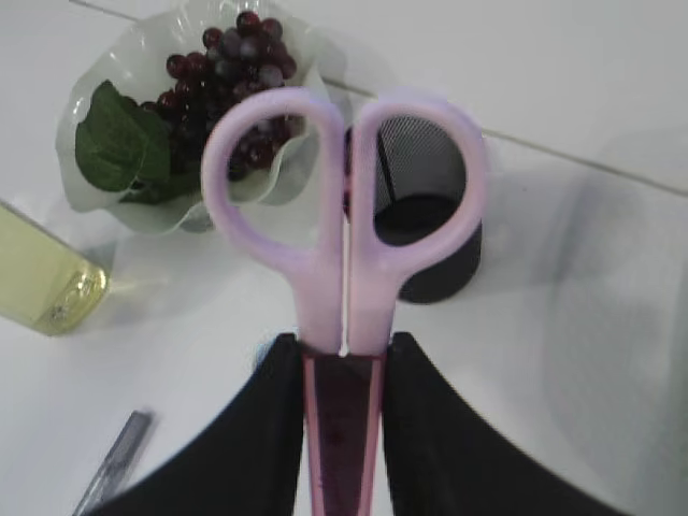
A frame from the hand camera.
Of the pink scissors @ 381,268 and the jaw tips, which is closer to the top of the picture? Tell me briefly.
The pink scissors @ 381,268 is closer to the top edge than the jaw tips.

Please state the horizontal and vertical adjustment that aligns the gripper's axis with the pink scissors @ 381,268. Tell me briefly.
Roughly 0.8 cm right and 2.4 cm up.

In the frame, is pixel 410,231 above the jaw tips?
Yes.

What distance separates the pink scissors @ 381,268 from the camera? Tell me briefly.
Somewhere near 10.5 cm.

